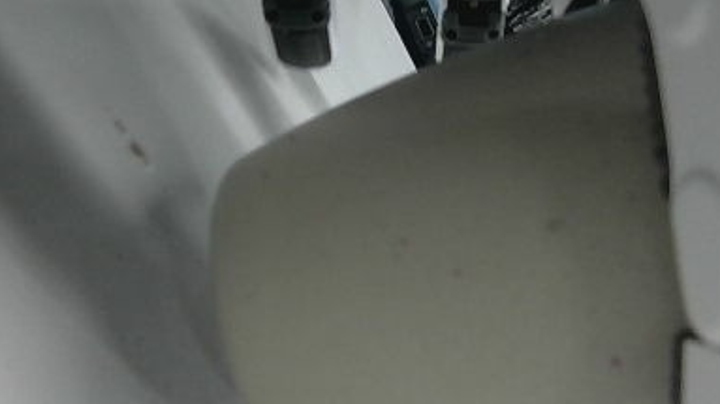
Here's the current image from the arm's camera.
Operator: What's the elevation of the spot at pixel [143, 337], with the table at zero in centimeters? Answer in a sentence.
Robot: Measured up from the table, the spot at pixel [143, 337] is at 0.0 centimeters.
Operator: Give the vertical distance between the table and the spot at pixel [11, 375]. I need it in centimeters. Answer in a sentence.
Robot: The spot at pixel [11, 375] is 0.0 centimeters above the table.
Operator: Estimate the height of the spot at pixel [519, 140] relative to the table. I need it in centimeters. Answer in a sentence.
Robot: Relative to the table, the height of the spot at pixel [519, 140] is 6.8 centimeters.
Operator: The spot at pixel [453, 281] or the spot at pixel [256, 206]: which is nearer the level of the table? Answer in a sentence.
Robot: Of the spot at pixel [453, 281] and the spot at pixel [256, 206], the spot at pixel [256, 206] is lower.
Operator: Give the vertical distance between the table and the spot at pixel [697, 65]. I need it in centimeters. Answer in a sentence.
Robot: Relative to the table, the height of the spot at pixel [697, 65] is 8.8 centimeters.
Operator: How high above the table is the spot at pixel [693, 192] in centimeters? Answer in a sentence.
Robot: Measured up from the table, the spot at pixel [693, 192] is at 8.3 centimeters.
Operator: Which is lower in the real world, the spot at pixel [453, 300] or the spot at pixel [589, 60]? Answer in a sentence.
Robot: Of the spot at pixel [453, 300] and the spot at pixel [589, 60], the spot at pixel [453, 300] is lower.
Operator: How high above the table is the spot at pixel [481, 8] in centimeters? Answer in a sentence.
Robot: The spot at pixel [481, 8] is 6.4 centimeters above the table.
